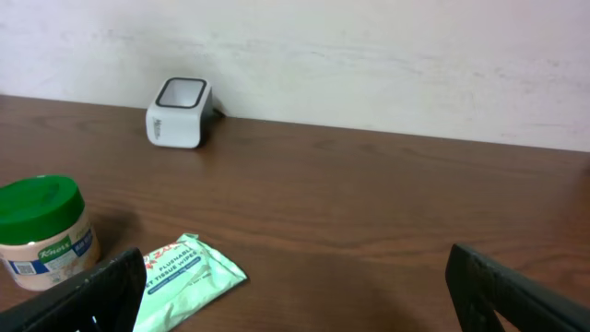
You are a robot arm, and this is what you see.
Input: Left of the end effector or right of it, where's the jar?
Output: left
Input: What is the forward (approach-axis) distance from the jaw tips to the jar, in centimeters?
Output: 11.2
